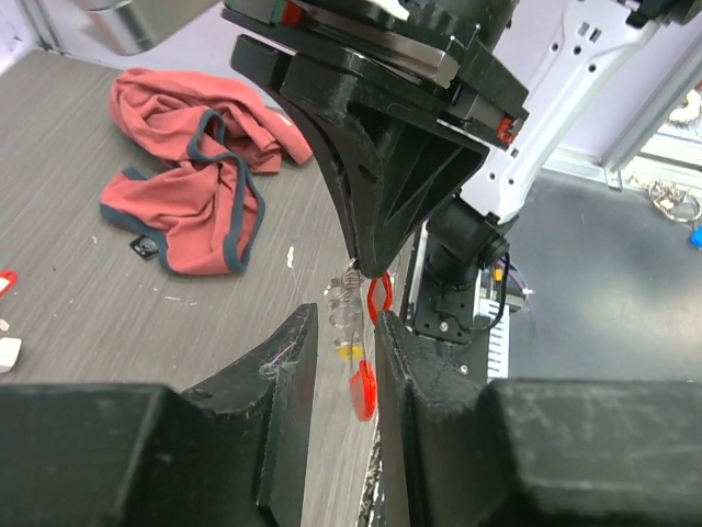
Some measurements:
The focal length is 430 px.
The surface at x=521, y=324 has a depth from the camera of 53.5 centimeters.
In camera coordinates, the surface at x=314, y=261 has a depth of 55.4 centimeters.
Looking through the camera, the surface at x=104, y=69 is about 71.9 centimeters away.
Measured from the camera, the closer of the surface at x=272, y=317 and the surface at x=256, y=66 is the surface at x=256, y=66.
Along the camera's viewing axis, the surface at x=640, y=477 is 3.1 centimeters out.
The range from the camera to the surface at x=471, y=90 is 13.4 centimeters.
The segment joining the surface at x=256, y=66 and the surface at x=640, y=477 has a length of 12.7 centimeters.
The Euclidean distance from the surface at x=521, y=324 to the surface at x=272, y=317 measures 30.7 centimeters.
